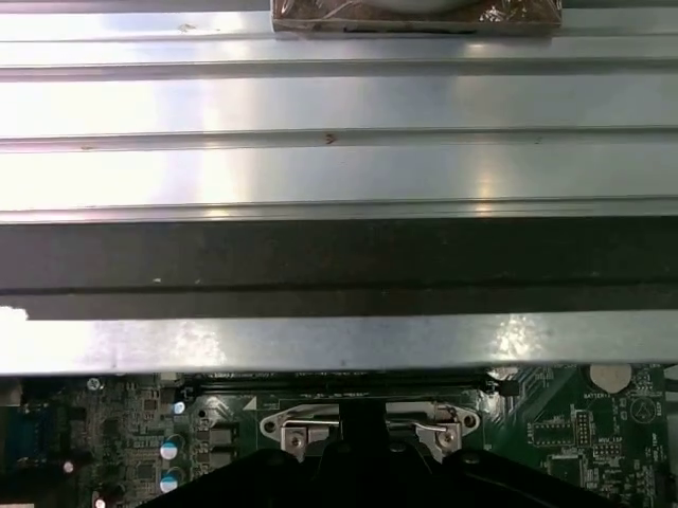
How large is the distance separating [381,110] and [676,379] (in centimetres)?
21.1

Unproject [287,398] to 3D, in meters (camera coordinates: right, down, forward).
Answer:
(-0.023, 0.066, 0.197)

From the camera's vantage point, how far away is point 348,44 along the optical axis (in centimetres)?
23.5

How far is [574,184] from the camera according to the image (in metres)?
0.238

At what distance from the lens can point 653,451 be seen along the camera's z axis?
19.8cm

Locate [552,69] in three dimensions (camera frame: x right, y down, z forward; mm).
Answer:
(125, -109, 240)

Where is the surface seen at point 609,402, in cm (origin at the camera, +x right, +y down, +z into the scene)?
(13.1, 6.9, 19.9)

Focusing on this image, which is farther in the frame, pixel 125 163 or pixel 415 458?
pixel 125 163

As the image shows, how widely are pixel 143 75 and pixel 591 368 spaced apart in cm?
27.7

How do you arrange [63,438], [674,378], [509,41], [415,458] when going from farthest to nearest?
1. [509,41]
2. [674,378]
3. [63,438]
4. [415,458]

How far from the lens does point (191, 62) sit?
23.3 centimetres

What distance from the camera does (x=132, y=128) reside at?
9.12 inches

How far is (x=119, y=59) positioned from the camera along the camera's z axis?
0.762 feet

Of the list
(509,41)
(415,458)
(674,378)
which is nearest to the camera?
(415,458)

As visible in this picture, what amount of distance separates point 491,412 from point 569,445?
0.041 metres

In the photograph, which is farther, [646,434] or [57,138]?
[57,138]

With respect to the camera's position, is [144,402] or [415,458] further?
[144,402]

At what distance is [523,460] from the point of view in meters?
0.197

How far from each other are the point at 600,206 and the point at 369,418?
0.191 meters

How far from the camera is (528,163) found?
0.239 m

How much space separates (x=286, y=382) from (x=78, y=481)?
0.106 m

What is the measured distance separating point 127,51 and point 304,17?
10.1 centimetres

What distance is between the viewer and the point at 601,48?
24.1 cm
